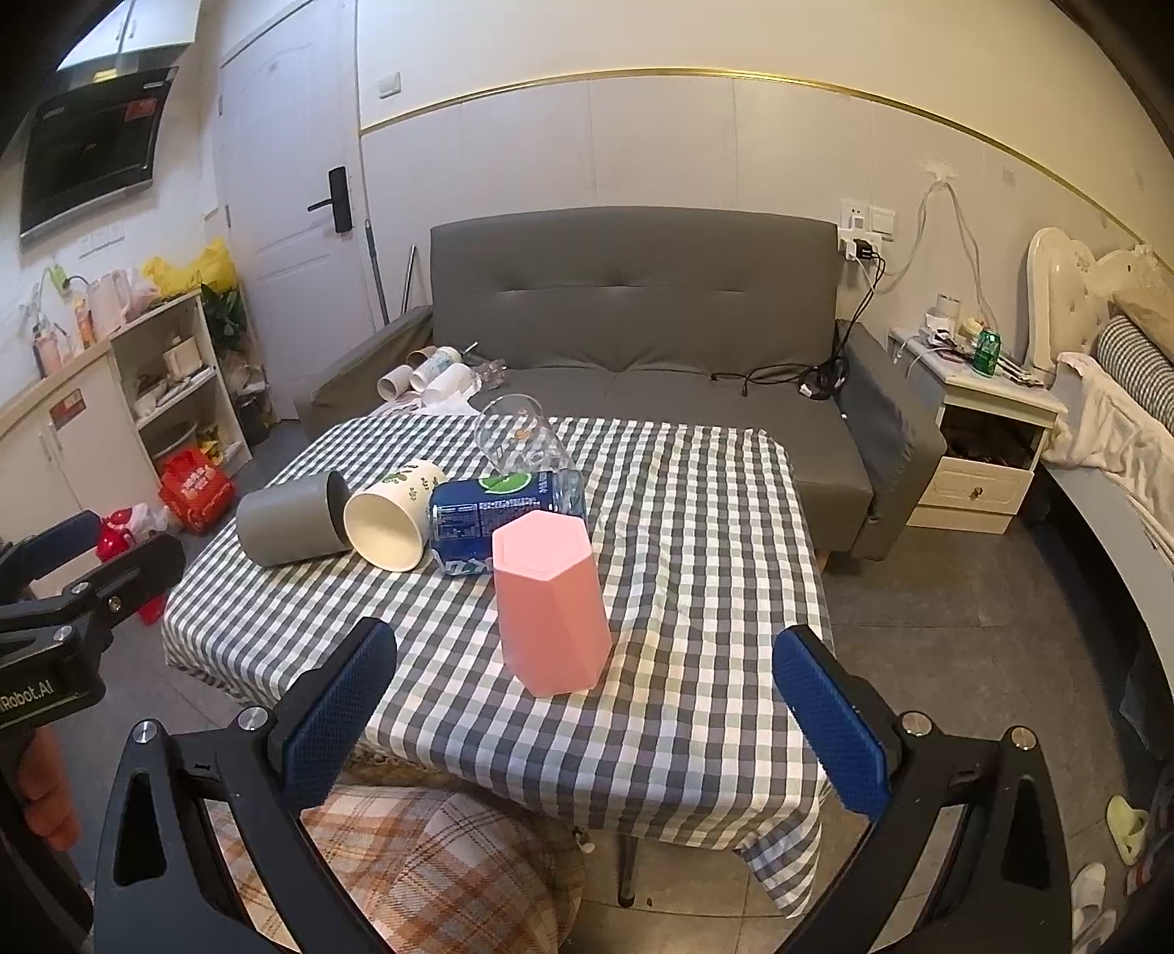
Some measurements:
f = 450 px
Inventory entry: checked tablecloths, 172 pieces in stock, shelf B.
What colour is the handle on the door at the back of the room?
Black

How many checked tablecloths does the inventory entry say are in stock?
The entry lists 172 pieces in stock.

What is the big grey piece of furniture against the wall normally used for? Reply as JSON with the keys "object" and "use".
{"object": "sofa", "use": "sitting or lounging on"}

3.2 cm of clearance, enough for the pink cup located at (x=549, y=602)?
nope

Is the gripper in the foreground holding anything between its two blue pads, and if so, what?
Nothing, it's open and empty

